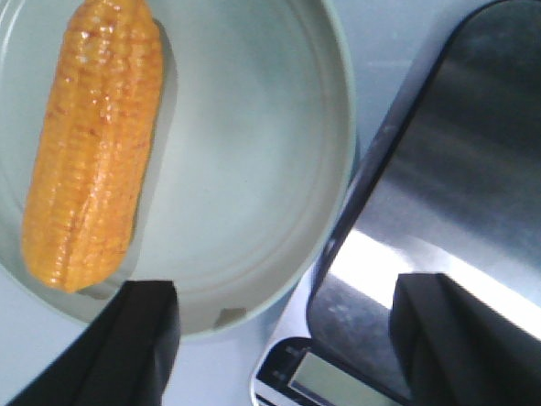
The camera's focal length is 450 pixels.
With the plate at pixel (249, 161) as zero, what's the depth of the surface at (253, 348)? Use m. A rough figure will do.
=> 0.04 m
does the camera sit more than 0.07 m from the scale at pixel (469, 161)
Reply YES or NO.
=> YES
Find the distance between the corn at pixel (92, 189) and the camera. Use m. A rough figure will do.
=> 0.18 m
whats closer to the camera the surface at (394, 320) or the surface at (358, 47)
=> The surface at (394, 320)
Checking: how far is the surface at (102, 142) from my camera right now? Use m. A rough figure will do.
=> 0.18 m
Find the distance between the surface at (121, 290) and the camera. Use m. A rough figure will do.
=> 0.11 m
